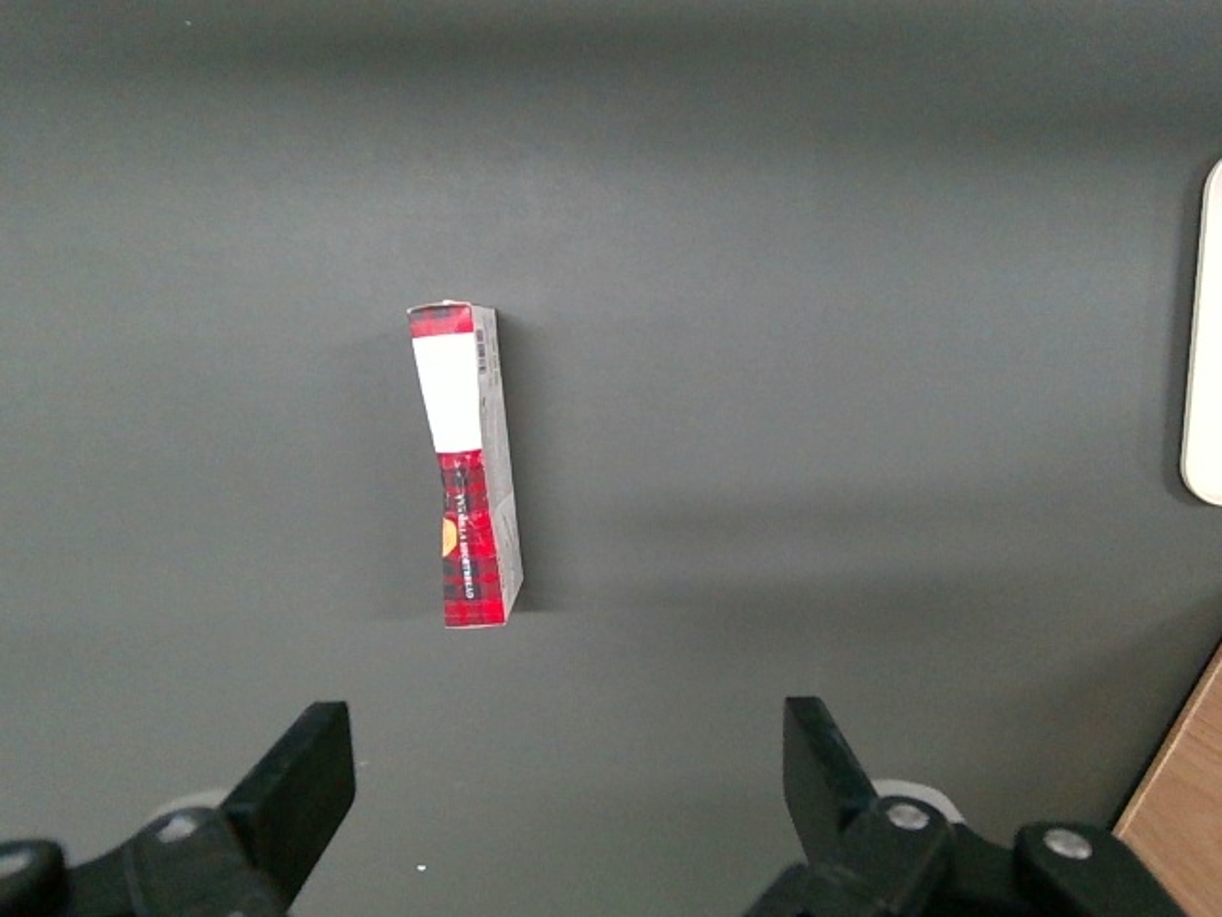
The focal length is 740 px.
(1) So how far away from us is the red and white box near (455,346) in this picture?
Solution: The red and white box near (455,346) has a depth from the camera of 430 mm.
